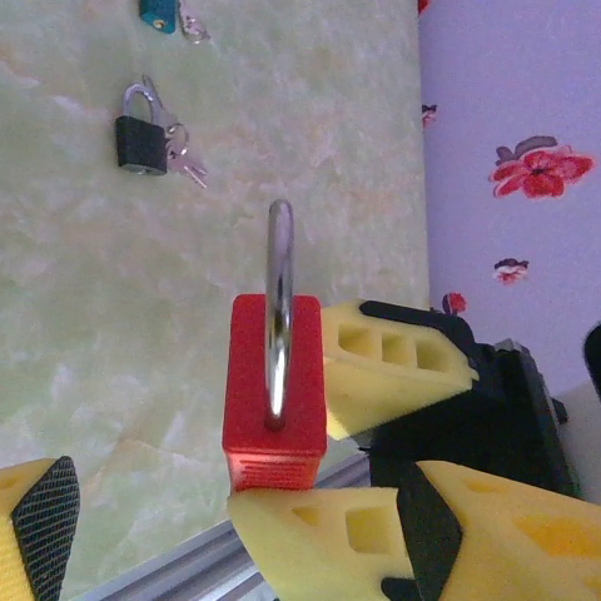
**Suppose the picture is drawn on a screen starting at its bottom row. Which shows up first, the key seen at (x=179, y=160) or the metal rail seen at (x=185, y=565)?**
the metal rail

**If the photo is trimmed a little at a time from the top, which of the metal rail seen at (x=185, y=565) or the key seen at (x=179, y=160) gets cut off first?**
the key

